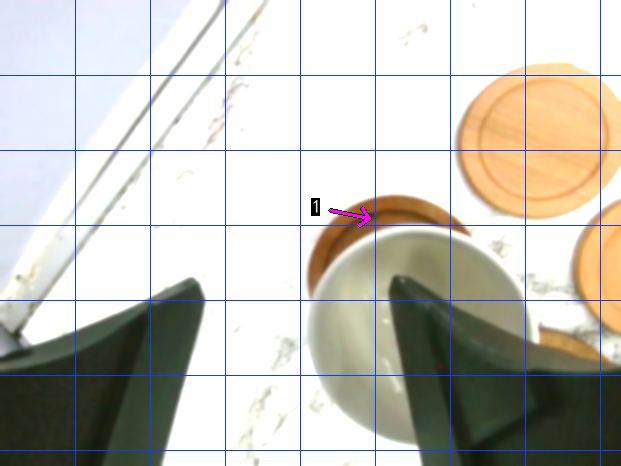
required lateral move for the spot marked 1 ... right
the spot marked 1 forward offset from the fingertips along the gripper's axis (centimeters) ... 8
